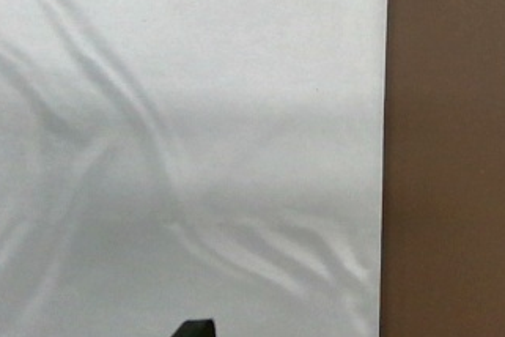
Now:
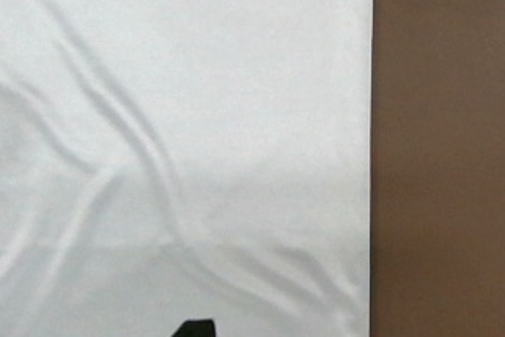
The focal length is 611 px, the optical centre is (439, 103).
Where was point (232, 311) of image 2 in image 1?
[234, 291]
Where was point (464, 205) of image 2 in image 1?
[484, 186]
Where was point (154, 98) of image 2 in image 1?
[149, 64]
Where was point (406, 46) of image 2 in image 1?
[425, 13]
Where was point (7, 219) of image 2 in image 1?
out of view
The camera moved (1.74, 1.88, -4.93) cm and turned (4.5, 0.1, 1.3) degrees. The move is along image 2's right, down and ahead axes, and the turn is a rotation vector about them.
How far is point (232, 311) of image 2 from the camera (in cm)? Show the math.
Match in image 1: (234, 291)
Lens distortion: small
Without the rotation = (234, 291) rotated by (-4.5, -0.1, -1.3) degrees = (232, 350)
Disparity in y = 350 − 311 = 39 px
Pixels from centre = 350 − 103 = 247 px
Depth = (focal length × move down − pixels from centre × move ahead) ÷ disparity = (611 × 1.88 − 247 × (-4.93)) ÷ 39 = (1148.68 − (-1217.71)) ÷ 39 = 2366.39 ÷ 39 = 60.7 cm
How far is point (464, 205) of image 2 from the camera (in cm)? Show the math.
Match in image 1: (484, 186)
Lens distortion: small
Without the rotation = (484, 186) rotated by (-4.5, -0.1, -1.3) degrees = (486, 234)
Disparity in y = 234 − 205 = 29 px
Pixels from centre = 234 − 103 = 131 px
Depth = (focal length × move down − pixels from centre × move ahead) ÷ disparity = (611 × 1.88 − 131 × (-4.93)) ÷ 29 = (1148.68 − (-645.83)) ÷ 29 = 1794.51 ÷ 29 = 61.9 cm
